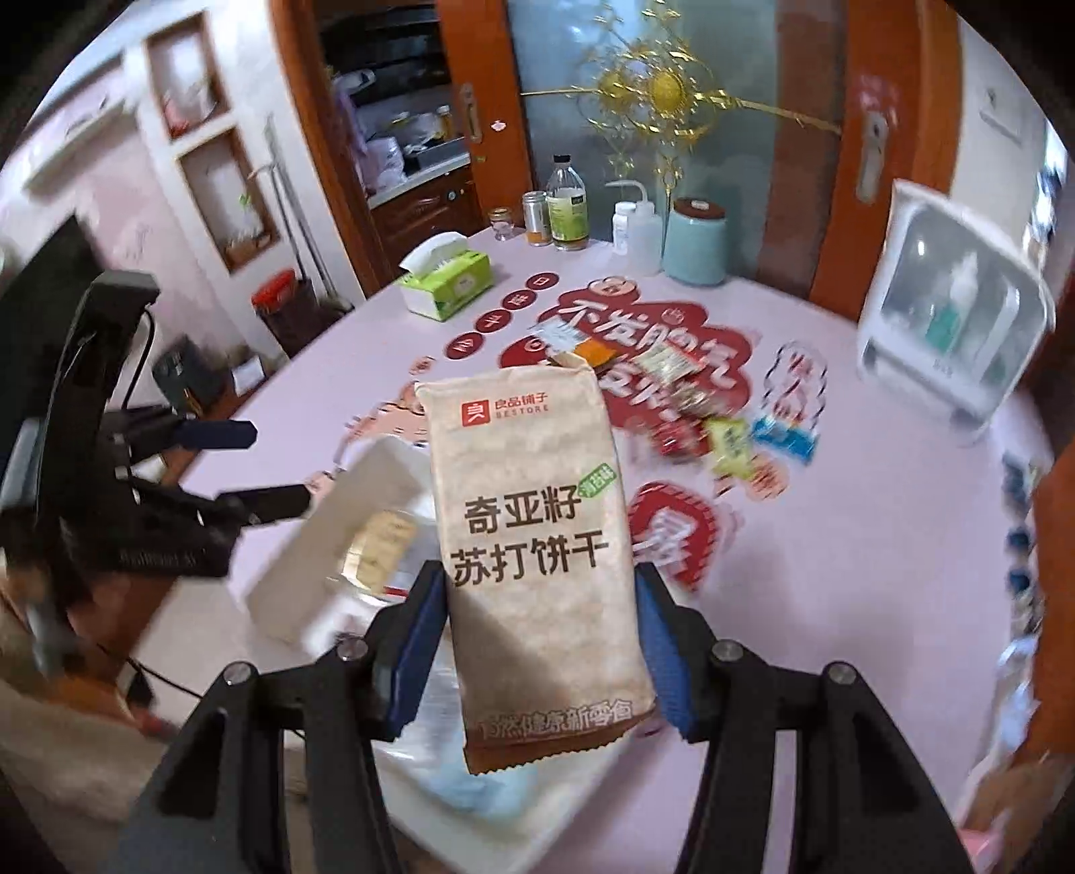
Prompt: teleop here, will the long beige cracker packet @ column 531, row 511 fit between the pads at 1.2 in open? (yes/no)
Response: no

